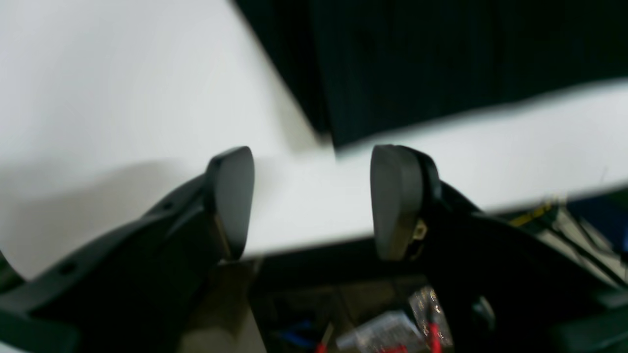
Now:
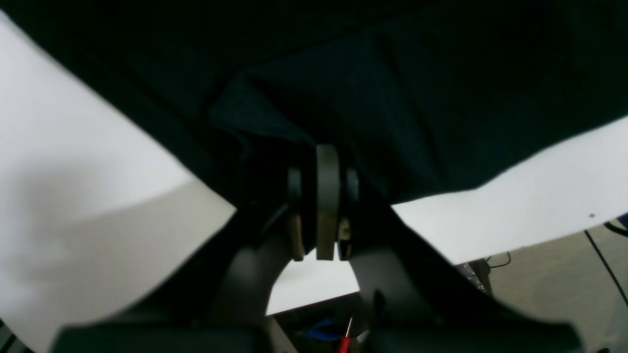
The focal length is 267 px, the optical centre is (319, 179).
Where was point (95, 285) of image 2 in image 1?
[129, 188]
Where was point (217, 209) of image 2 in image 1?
[281, 120]
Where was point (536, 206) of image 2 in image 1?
[561, 157]
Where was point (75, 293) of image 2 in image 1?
[102, 196]
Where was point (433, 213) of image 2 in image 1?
[475, 150]
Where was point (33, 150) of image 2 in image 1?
[125, 34]
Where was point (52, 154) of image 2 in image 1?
[143, 41]
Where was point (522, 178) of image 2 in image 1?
[554, 128]
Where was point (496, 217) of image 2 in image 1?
[527, 162]
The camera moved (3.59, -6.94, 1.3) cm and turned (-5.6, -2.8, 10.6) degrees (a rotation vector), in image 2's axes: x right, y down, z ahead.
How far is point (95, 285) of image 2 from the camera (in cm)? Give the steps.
In image 1: (129, 188)
Lens distortion: small
With the camera's turn undone = (129, 188) rotated by (5.6, 2.8, -10.6) degrees = (151, 195)
Parallax in y = 195 - 285 = -90 px
Pixels from centre = 195 - 179 = 16 px
Depth = (focal length * move down - pixels from centre * move ahead) / parallax = (267 * (-6.94) - 16 * 1.3) / (-90) = (-1852.98 - 20.8) / (-90) = -1873.78 / (-90) = 20.8 cm
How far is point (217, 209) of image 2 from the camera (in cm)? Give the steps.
In image 1: (281, 120)
Lens distortion: small
With the camera's turn undone = (281, 120) rotated by (5.6, 2.8, -10.6) degrees = (281, 100)
Parallax in y = 100 - 209 = -109 px
Pixels from centre = 100 - 179 = -79 px
Depth = (focal length * move down - pixels from centre * move ahead) / parallax = (267 * (-6.94) - (-79) * 1.3) / (-109) = (-1852.98 - (-102.7)) / (-109) = -1750.28 / (-109) = 16.1 cm
